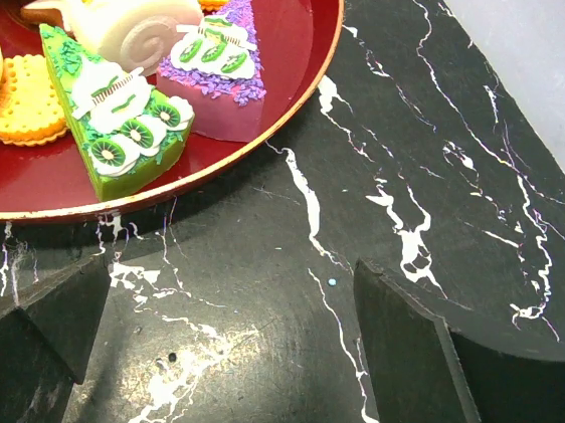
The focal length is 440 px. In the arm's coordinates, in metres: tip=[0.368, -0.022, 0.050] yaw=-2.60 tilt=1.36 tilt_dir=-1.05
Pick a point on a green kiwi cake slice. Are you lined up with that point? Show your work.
Green kiwi cake slice: pixel (119, 121)
Spot straight below the gripper: (220, 299)
Offset right in the image ≈ -0.042 m
Offset up in the image ≈ 0.054 m
Image right, in the arm's axes = (cos(yaw), sin(yaw)) = (cos(-2.60), sin(-2.60)) = (-0.857, -0.516)
Image up, in the arm's axes = (-sin(yaw), cos(yaw)) = (0.516, -0.857)
Move = offset right × image right + offset up × image up = -0.042 × (-0.857, -0.516) + 0.054 × (0.516, -0.857) = (0.064, -0.025) m
Target = tip + move = (0.368, -0.022) + (0.064, -0.025) = (0.432, -0.047) m
Length of the move = √(0.064² + (-0.025)²) = 0.069 m
Lined up (within 0.02 m)? 0.069 ≥ 0.02, so no
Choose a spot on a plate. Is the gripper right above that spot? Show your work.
Plate: pixel (288, 75)
Spot straight below the gripper: (220, 299)
Offset right in the image ≈ 0.034 m
Offset up in the image ≈ 0.123 m
Image right, in the arm's axes = (cos(yaw), sin(yaw)) = (cos(-2.60), sin(-2.60)) = (-0.857, -0.516)
Image up, in the arm's axes = (-sin(yaw), cos(yaw)) = (0.516, -0.857)
Move = offset right × image right + offset up × image up = 0.034 × (-0.857, -0.516) + 0.123 × (0.516, -0.857) = (0.034, -0.123) m
Target = tip + move = (0.368, -0.022) + (0.034, -0.123) = (0.402, -0.145) m
Length of the move = √(0.034² + (-0.123)²) = 0.128 m
Lined up (within 0.02 m)? 0.128 ≥ 0.02, so no
